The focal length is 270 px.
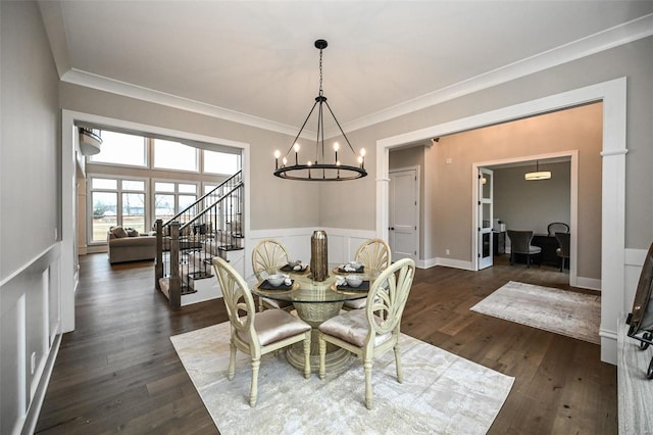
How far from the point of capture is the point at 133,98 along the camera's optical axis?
10.8ft

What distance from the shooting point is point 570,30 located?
2.25 metres

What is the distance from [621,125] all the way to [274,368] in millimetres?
3557

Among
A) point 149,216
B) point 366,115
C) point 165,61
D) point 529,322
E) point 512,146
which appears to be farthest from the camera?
point 149,216

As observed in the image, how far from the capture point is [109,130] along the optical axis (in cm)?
333

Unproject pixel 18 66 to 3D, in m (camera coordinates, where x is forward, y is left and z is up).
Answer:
(1.54, 1.77, 0.86)

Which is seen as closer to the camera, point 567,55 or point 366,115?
point 567,55

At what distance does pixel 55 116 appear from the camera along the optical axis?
2.67 m

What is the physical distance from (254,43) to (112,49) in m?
1.37

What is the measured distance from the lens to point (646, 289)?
3.84ft

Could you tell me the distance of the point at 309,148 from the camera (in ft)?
16.8

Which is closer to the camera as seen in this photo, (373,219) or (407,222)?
(373,219)

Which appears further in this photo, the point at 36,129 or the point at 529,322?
the point at 529,322

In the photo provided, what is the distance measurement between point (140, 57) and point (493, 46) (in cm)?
338

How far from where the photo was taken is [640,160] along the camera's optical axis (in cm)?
218

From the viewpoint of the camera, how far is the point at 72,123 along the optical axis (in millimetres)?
2943

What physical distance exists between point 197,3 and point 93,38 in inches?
46.8

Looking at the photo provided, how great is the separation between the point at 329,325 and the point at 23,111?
244 cm

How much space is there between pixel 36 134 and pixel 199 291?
2626mm

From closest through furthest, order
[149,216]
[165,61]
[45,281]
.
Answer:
[45,281]
[165,61]
[149,216]

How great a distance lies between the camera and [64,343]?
8.80 ft

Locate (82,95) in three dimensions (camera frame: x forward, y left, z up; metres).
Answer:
(2.99, 2.73, 1.36)

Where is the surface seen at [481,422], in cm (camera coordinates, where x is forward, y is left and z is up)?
(169, -97, -129)
